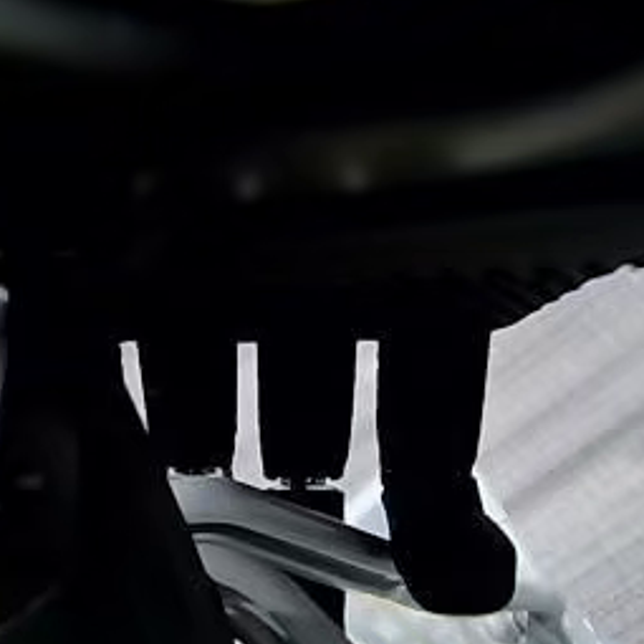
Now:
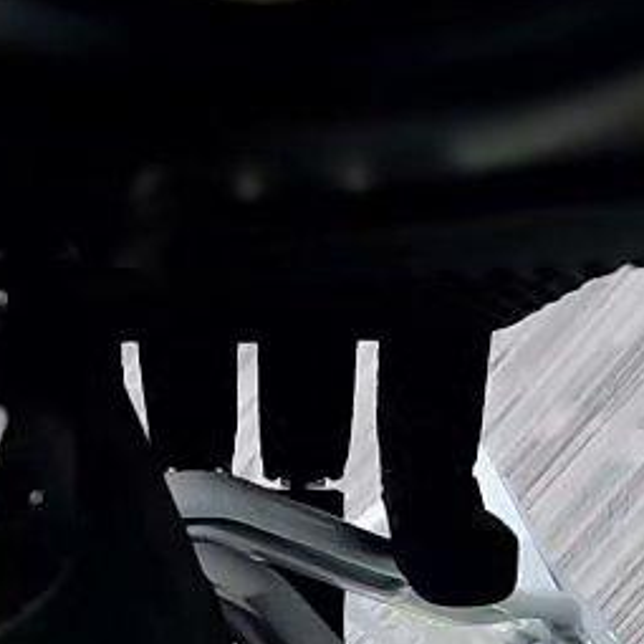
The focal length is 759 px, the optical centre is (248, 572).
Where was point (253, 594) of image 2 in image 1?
moved
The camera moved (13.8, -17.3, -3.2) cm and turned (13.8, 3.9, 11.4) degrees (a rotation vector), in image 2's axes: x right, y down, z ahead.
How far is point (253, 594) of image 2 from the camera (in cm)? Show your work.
In image 1: it moved, so can't triangulate
Depth ≈ 10.4 cm
